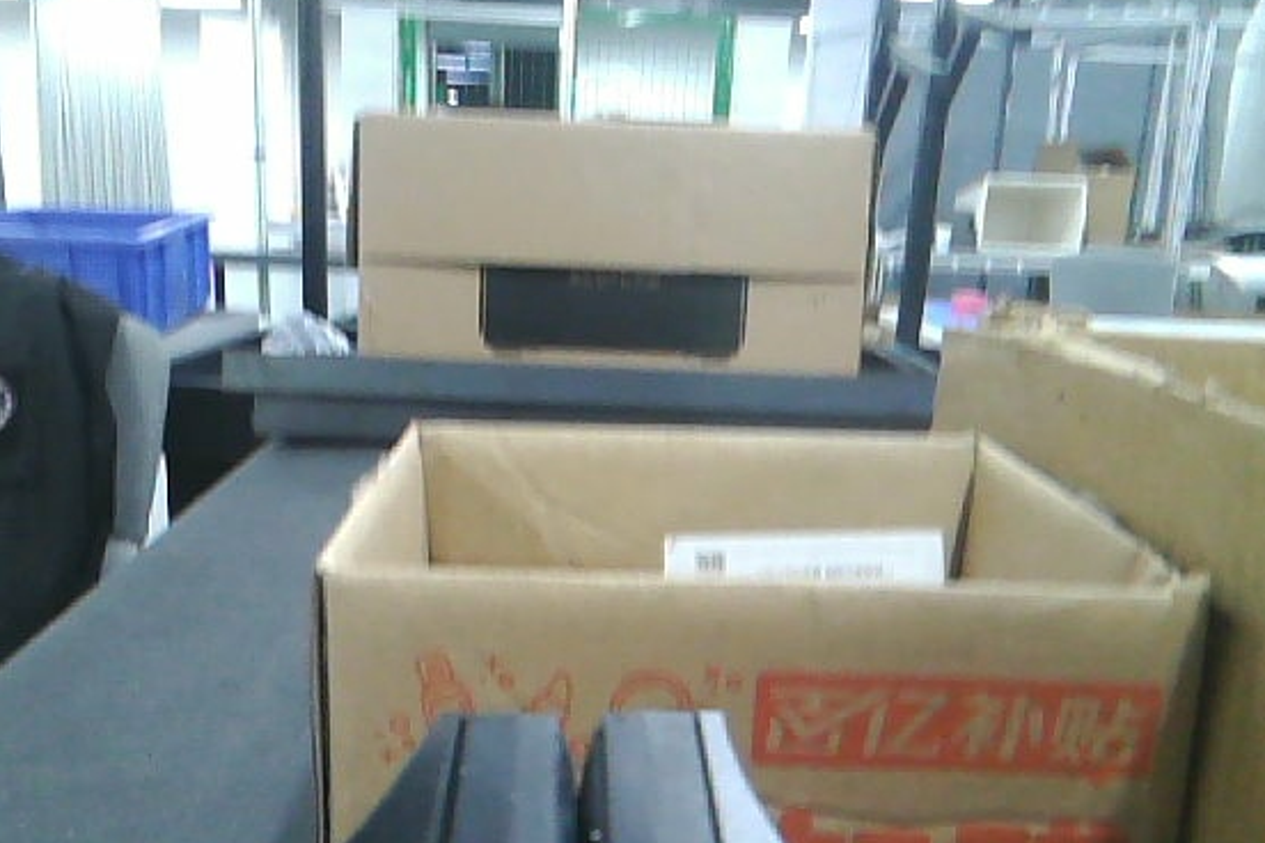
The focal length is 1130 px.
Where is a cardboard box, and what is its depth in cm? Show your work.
Pixel: (968, 743)
Edges: (320, 646), (1182, 783)
Apparent size = √((1182 − 320)² + (783 − 646)²) = 873 px
Real size ≈ 20.1 cm
Depth = focal length × real size / apparent size = 1130 × 20.1 / 873 = 26.0 cm
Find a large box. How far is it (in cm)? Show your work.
Pixel: (521, 239)
Edges: (358, 233), (864, 253)
Apparent size = √((864 − 358)² + (253 − 233)²) = 506 px
Real size ≈ 47.5 cm
Depth = focal length × real size / apparent size = 1130 × 47.5 / 506 = 106.1 cm
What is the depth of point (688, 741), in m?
0.10
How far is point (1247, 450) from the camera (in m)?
0.26
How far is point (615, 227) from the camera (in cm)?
101.9
